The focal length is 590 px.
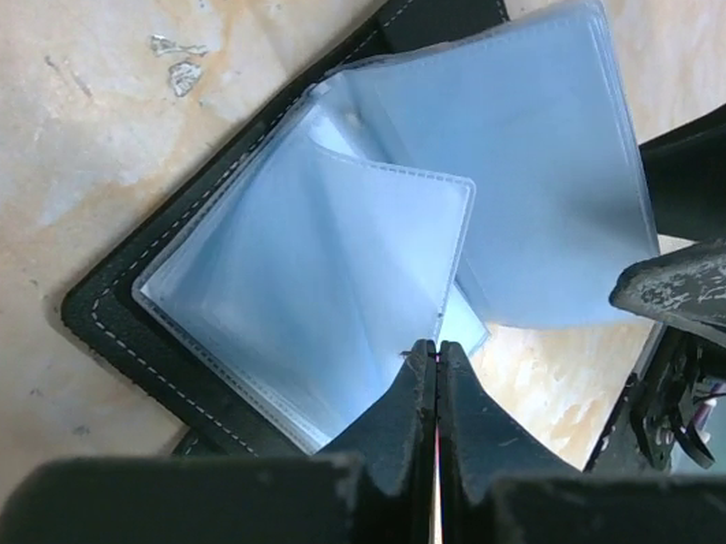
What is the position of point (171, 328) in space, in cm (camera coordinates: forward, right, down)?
(12.4, -3.8, 1.2)

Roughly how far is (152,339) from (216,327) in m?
0.013

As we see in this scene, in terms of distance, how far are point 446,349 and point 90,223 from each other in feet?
0.264

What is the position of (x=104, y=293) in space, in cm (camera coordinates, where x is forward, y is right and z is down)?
(11.7, -4.8, 0.4)

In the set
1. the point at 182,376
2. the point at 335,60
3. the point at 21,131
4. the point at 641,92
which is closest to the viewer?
the point at 21,131

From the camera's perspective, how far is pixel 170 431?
0.446ft

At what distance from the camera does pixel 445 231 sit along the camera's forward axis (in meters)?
0.142

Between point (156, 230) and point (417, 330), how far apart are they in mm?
64

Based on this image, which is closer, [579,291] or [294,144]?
[294,144]

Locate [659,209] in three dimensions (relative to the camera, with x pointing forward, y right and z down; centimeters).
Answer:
(16.0, 8.5, -1.8)

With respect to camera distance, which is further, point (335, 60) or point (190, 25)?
point (335, 60)

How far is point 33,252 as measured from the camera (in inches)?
4.45

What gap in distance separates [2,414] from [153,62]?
2.82 inches

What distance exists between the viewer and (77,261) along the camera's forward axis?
11.8 centimetres

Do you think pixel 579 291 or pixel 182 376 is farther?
pixel 579 291

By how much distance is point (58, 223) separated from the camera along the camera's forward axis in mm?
115

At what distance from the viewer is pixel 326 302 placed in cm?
14.8

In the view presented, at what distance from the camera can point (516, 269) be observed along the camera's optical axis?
0.544ft

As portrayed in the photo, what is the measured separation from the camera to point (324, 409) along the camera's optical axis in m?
0.154

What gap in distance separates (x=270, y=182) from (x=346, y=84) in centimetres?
3.2

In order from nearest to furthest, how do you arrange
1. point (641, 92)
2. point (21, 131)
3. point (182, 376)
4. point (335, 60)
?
point (21, 131) < point (182, 376) < point (335, 60) < point (641, 92)

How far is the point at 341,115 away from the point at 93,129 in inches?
2.16

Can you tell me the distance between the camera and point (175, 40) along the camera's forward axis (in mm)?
125
